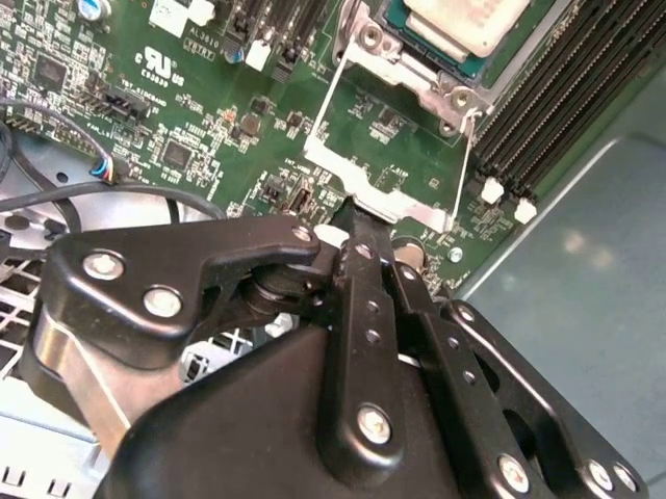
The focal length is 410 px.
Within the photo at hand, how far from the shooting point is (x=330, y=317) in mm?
94

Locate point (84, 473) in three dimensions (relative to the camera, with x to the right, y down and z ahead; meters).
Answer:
(-0.108, 0.099, 0.179)

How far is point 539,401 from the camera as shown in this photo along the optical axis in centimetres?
9.6

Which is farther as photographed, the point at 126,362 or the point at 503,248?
the point at 503,248

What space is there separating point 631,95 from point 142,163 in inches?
8.72

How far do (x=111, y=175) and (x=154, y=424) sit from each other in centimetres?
14.9

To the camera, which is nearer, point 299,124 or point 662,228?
point 662,228

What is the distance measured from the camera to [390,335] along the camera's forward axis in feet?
0.282

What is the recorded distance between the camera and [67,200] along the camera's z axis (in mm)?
190

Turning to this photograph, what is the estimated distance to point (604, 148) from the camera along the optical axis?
0.602 ft

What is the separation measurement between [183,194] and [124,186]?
1.03 inches

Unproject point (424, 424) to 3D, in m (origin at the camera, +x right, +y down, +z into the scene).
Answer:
(0.017, 0.033, 0.076)

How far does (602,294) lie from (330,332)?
0.124m

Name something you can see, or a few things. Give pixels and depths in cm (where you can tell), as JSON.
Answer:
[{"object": "cover", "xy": [380, 191]}, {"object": "cpu", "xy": [463, 21], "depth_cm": 15.5}]

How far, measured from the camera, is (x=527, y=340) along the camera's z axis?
0.584ft

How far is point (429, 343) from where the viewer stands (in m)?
0.092

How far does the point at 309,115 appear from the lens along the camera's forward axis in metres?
0.182

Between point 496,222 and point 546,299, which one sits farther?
point 496,222
